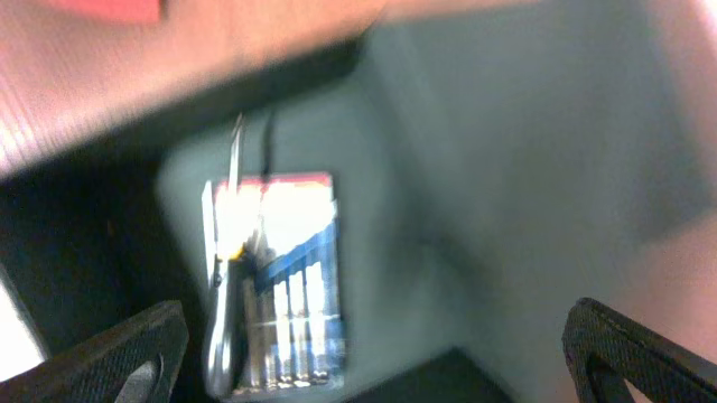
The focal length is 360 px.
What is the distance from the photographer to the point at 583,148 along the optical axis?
0.935 ft

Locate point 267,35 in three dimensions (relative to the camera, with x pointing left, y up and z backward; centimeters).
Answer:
(6.0, 11.2, -24.7)

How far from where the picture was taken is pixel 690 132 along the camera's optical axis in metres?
0.298

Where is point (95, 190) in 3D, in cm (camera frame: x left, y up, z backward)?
(16.4, 0.6, -22.8)

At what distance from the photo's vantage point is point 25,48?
223 mm

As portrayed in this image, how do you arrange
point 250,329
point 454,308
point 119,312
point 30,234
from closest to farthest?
point 30,234 → point 119,312 → point 250,329 → point 454,308

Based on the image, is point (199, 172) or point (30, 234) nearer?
point (30, 234)

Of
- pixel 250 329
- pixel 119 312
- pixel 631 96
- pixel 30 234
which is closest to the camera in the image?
pixel 30 234

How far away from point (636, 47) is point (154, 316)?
373mm

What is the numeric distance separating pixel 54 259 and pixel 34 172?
0.043 metres

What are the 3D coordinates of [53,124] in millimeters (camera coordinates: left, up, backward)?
(189, 47, -226)

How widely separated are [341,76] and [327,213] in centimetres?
9.5

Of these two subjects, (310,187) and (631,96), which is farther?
(631,96)

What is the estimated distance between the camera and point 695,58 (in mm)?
296

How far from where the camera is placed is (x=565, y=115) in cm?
28.3

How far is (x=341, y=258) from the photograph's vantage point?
0.832 ft

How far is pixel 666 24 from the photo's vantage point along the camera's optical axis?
29.2cm

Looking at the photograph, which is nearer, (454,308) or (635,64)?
(454,308)

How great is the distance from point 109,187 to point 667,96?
0.424 m

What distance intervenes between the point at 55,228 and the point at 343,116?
177 mm

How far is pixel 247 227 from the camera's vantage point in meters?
0.240

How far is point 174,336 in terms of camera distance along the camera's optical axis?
75mm

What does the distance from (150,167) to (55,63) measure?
0.086 meters
